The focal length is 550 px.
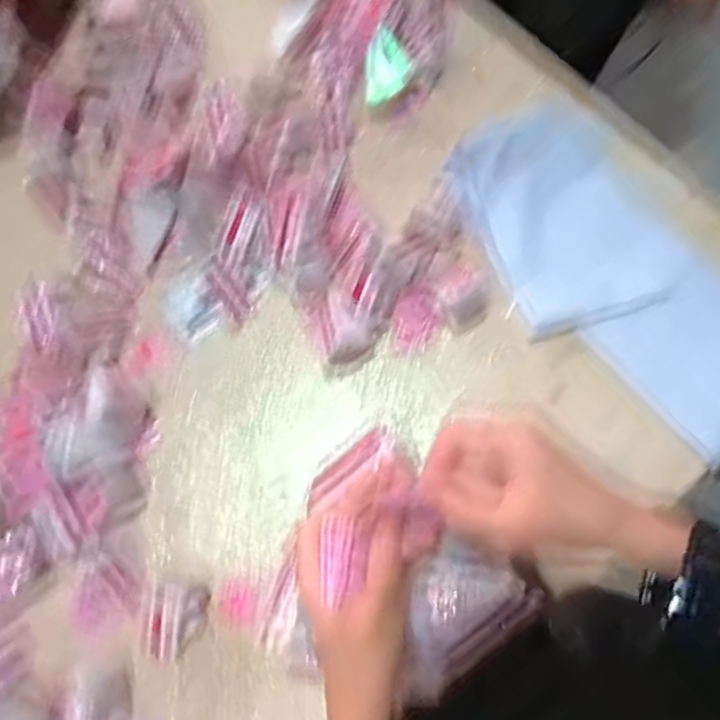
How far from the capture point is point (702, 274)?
0.785 metres

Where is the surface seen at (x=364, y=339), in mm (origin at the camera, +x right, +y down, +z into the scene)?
(5, -27, 711)

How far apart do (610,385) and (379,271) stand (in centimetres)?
33.1

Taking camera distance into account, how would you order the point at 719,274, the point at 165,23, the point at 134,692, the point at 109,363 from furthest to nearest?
the point at 165,23 → the point at 719,274 → the point at 109,363 → the point at 134,692

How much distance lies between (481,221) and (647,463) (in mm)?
382

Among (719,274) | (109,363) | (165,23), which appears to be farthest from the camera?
(165,23)

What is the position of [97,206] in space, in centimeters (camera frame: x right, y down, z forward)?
(-36.8, -21.5, 77.7)

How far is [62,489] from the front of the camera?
2.045ft

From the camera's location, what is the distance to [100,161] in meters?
0.804

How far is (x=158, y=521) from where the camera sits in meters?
0.659

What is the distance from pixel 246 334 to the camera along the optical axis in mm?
738

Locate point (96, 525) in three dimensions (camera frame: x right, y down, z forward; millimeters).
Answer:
(-298, 187, 626)

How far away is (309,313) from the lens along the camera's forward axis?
722 millimetres

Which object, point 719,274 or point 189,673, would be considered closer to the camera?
point 189,673

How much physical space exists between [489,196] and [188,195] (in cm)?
40.6

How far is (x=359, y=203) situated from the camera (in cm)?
73.9

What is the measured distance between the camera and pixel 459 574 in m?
0.402

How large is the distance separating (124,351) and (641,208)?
2.460 ft

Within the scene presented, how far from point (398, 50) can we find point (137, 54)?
0.400 m

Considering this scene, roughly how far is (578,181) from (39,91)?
802 mm

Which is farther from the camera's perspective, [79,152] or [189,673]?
[79,152]

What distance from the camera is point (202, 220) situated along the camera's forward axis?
75.8cm
